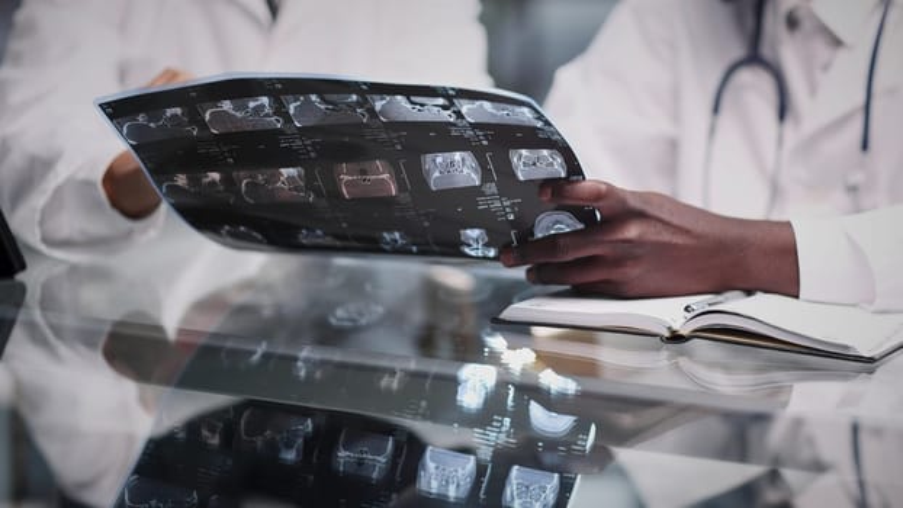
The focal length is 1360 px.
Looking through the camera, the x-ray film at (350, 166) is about 102 centimeters away.
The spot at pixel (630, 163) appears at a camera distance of 141 centimeters.
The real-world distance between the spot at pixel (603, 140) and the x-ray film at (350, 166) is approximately 46 centimeters.
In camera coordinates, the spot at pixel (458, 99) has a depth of 95 centimeters.
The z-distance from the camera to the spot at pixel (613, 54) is 141 centimeters.
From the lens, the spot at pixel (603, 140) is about 142 centimeters away.
